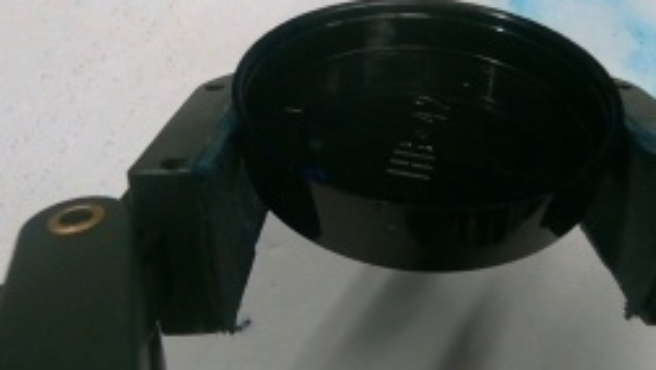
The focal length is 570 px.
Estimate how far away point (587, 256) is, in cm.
12.9
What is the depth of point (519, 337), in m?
0.122
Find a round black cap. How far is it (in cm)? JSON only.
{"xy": [425, 134], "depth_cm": 9.9}
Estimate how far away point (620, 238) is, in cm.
9.0
